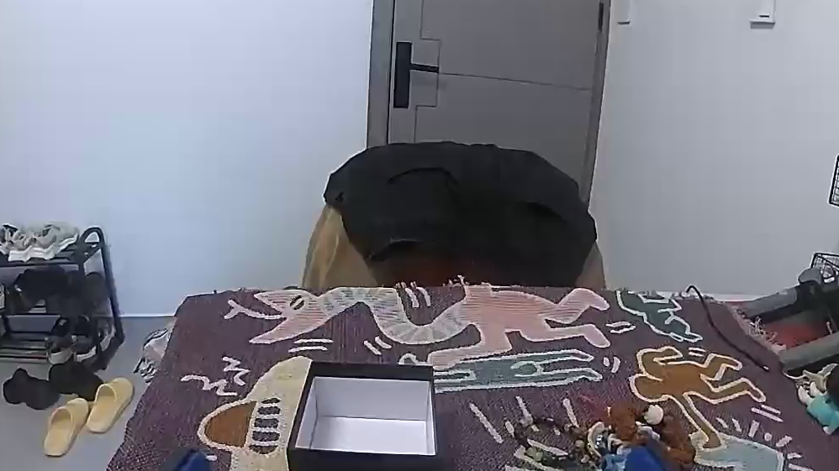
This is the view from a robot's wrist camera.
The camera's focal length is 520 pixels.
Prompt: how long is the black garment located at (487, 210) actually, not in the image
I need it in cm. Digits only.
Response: 48.0

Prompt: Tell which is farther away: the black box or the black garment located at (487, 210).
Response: black garment

